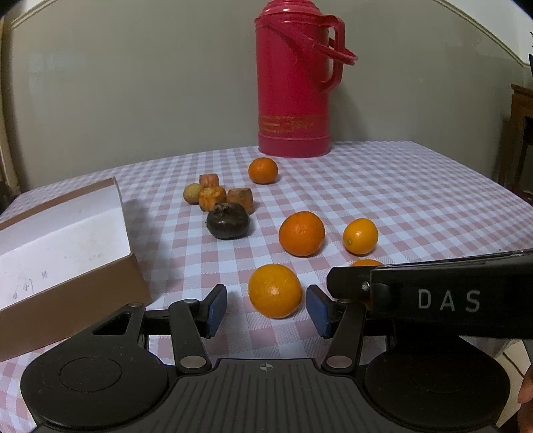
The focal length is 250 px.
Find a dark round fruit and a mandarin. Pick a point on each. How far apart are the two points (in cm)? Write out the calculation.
Dark round fruit: at (228, 220), depth ≈ 22.8 cm
Mandarin: at (302, 233), depth ≈ 19.7 cm
Offset in the image plane ≈ 6.4 cm
Depth offset = 22.8 - 19.7 = 3.1 cm
Total distance = √(offset in the image plane² + depth offset²) = √(6.4² + 3.1²) = 7.1 cm
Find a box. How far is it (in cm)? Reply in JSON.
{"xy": [69, 268], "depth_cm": 19.6}
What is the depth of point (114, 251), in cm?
22.1
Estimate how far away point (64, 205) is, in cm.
25.4
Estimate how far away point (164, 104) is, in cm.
48.5
